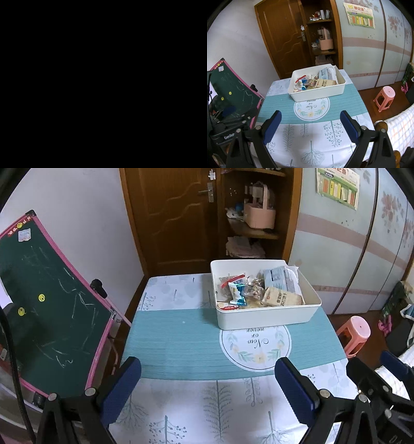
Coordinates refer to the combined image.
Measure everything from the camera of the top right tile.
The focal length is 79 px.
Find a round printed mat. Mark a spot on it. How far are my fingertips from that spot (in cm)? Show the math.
Where the fingertips would meet: pixel (311, 110), depth ≈ 12.9 cm
Round printed mat: pixel (311, 109), depth ≈ 40.5 cm
Forward = object depth − fingertip depth = 40.5 − 12.9 = 27.6 cm
Right of the fingertips ≈ 0.6 cm
Down from the fingertips ≈ 7.4 cm
Total distance = √(forward² + right² + down²) = √(27.6² + 0.6² + 7.4²) = 28.6 cm
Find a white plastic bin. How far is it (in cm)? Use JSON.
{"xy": [320, 93], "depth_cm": 41.4}
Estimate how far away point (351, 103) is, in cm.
37.7
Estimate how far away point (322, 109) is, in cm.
39.3
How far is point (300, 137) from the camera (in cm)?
30.7
